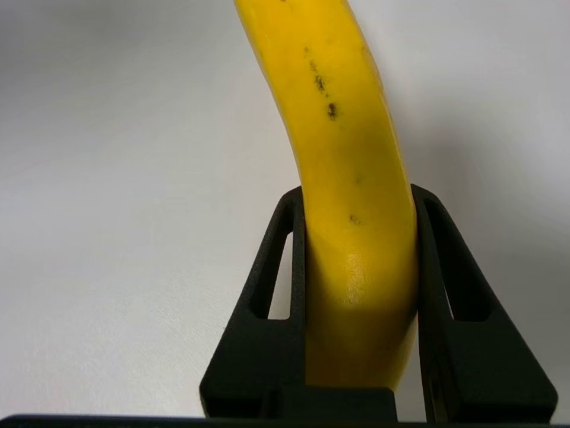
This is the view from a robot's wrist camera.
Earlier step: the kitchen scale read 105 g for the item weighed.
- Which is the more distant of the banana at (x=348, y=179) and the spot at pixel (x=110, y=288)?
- The spot at pixel (x=110, y=288)
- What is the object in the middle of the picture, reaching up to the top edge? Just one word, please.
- Banana
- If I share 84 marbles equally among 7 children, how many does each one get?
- Each child gets 12 marbles.
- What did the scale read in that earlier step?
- The scale read 105 g.
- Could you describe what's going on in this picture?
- A yellow banana with a few dark spots sits between the two black fingers of a gripper. Behind it is a plain, pale grey-white surface with some soft shadows.
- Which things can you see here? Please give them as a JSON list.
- ["banana", "black gripper fingers", "pale grey-white surface"]
